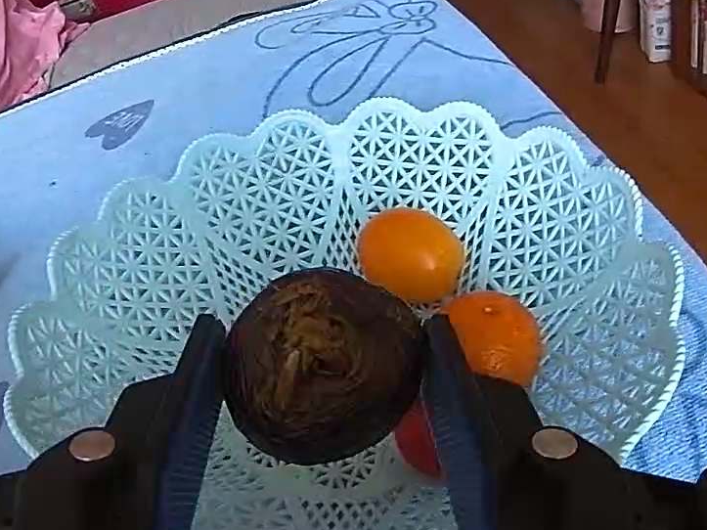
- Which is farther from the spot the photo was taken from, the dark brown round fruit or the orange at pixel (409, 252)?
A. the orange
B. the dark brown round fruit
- A
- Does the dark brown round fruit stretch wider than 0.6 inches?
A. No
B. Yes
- B
